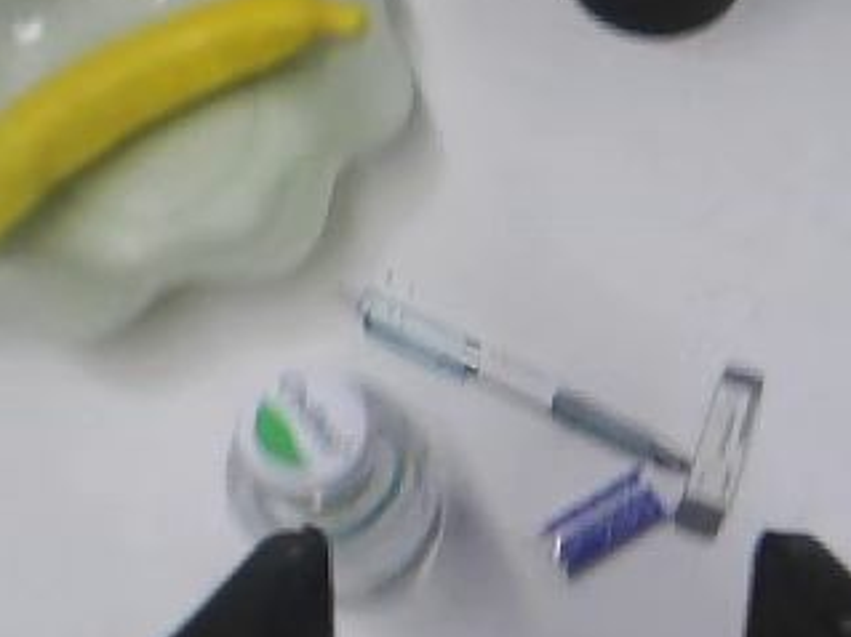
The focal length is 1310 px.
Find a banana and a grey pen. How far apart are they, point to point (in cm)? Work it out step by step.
Banana: pixel (145, 75), depth ≈ 48.9 cm
Grey pen: pixel (393, 323), depth ≈ 49.4 cm
Gap in the image plane ≈ 13.0 cm
Depth gap = 49.4 − 48.9 = 0.5 cm
Distance = √(gap in the image plane² + depth gap²) = √(13.0² + 0.5²) = 13.0 cm
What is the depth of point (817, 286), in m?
0.507
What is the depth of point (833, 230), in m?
0.515
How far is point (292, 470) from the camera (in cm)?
30.6
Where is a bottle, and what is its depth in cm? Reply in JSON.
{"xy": [329, 457], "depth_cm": 30.7}
